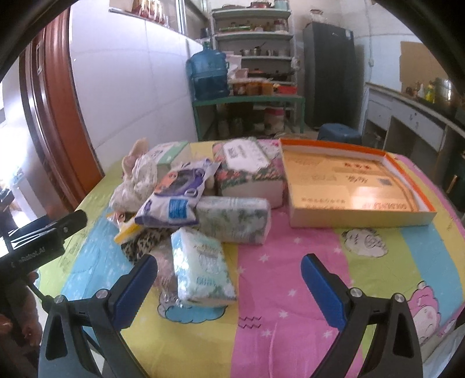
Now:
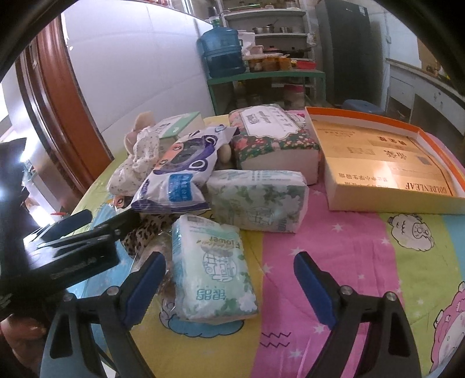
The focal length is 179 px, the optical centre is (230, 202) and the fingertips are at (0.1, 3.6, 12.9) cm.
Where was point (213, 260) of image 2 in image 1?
[205, 260]
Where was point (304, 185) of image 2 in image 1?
[268, 209]
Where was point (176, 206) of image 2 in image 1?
[173, 222]
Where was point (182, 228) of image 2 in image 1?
[182, 236]
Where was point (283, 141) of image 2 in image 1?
[255, 174]
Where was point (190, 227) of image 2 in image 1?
[188, 236]
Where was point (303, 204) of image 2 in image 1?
[267, 223]
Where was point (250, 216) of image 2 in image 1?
[228, 231]
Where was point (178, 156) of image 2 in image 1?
[174, 183]
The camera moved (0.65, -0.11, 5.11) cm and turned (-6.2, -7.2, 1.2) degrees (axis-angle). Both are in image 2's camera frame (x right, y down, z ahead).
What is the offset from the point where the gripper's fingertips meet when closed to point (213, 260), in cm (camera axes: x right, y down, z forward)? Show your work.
Match in image 1: (205, 260)
Lens distortion: small
Without the rotation = (205, 260) rotated by (6.2, 7.2, -1.2) degrees = (229, 239)
Shift in y = 239 - 260 = -21 px
Pixels from centre = 239 - 202 = 37 px
Depth = (focal length * move down - pixels from centre * move ahead) / shift = (179 * (-0.11) - 37 * 5.11) / (-21) = (-19.69 - 189.07) / (-21) = -208.76 / (-21) = 9.9 cm
Right of the camera = (x - centre x) * depth / focal length = (213 - 230) * 9.9 / 179 = -0.9 cm
Down from the camera = (y - centre y) * depth / focal length = (260 - 202) * 9.9 / 179 = 3.2 cm
From the fingertips = (right, down, depth) - fingertips = (-0.9, 3.2, 9.9) - (0.1, 3.6, 12.9) = (-1.0, -0.4, -3.0) cm
Between the fingers? maybe
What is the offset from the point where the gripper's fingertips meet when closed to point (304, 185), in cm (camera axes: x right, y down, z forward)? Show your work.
Match in image 1: (268, 209)
Lens distortion: too large to triangulate
Depth by eye: about 11.8 cm
Right of the camera: about 5.3 cm
Down from the camera: about -1.2 cm
From the fingertips = (right, down, depth) - fingertips = (5.3, -1.2, 11.8) - (0.1, 3.6, 12.9) = (5.2, -4.8, -1.1) cm
Between the fingers? no
